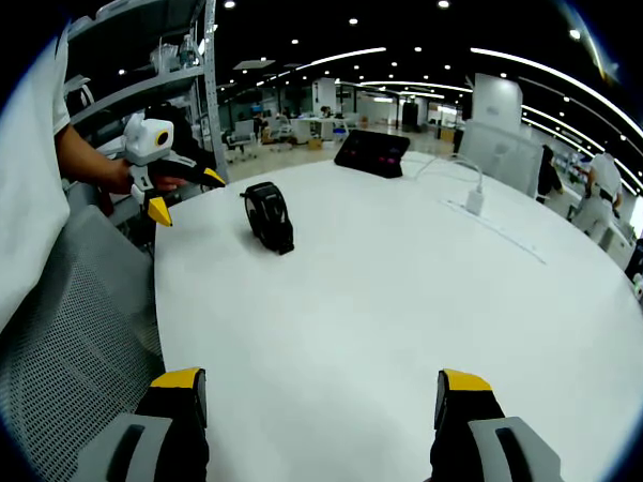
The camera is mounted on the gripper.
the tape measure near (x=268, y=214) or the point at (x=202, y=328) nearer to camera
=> Should be the point at (x=202, y=328).
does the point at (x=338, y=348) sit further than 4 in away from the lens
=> yep
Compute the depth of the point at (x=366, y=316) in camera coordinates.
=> 21.6 cm.
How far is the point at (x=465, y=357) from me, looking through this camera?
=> The point at (x=465, y=357) sits about 15.8 cm away.
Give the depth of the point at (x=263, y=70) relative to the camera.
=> Approximately 446.7 cm.
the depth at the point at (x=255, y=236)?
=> Looks like 36.4 cm.
